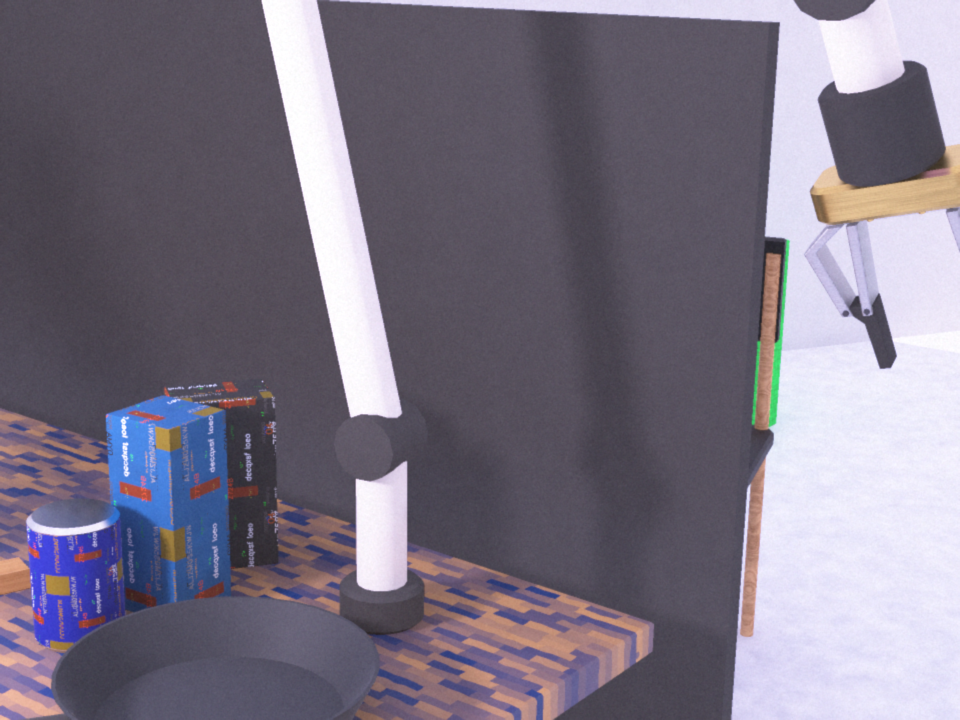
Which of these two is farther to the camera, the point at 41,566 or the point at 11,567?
the point at 11,567

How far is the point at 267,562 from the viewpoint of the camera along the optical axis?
138.0cm

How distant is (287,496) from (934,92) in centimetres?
418.1

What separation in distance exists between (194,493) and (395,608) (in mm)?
195

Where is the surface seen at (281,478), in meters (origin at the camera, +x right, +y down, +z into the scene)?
(-0.232, 0.138, 1.718)

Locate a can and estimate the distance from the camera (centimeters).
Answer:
[74, 570], 118.0 centimeters

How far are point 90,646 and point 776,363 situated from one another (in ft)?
11.456

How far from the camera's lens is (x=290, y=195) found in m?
1.612

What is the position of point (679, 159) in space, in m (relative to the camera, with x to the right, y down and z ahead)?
(0.177, -0.178, 1.306)

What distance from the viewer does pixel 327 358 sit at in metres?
1.630

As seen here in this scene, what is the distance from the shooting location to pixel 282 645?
1.191 metres

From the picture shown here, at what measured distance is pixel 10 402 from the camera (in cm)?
202.8

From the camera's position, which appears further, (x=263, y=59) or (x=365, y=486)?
(x=263, y=59)

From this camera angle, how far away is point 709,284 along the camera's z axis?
1313 mm

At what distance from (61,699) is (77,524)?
0.174 meters

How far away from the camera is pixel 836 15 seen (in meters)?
0.888

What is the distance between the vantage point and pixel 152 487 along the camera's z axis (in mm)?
1229

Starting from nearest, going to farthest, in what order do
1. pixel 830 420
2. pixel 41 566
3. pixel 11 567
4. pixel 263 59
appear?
pixel 41 566 < pixel 11 567 < pixel 263 59 < pixel 830 420
